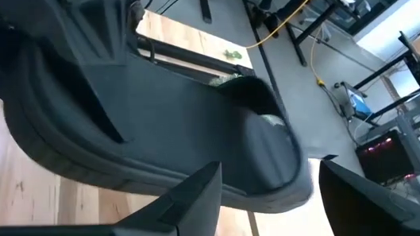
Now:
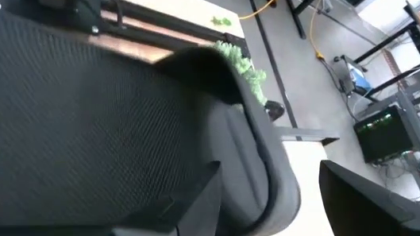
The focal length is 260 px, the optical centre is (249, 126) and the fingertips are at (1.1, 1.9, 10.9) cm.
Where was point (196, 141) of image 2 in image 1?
[239, 142]
